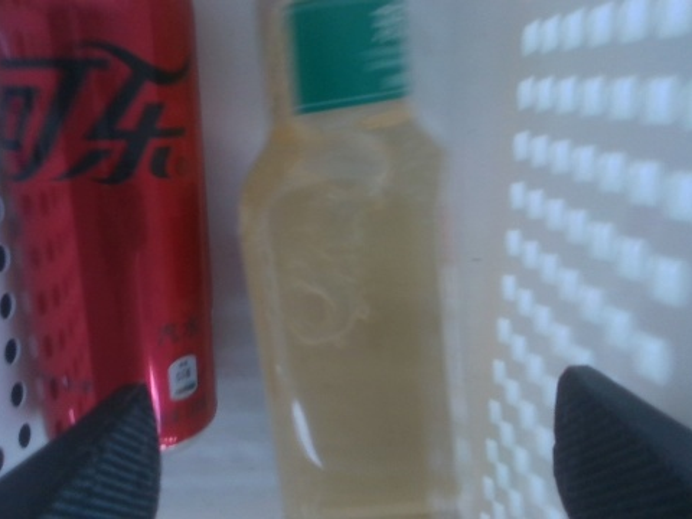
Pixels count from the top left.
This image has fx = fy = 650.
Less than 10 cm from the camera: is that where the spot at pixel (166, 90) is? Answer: no
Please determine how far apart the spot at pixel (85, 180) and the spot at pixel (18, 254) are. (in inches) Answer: 1.7 in
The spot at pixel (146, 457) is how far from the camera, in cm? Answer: 11.3 cm
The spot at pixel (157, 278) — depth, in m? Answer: 0.192 m
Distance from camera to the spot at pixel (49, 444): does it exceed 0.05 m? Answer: yes
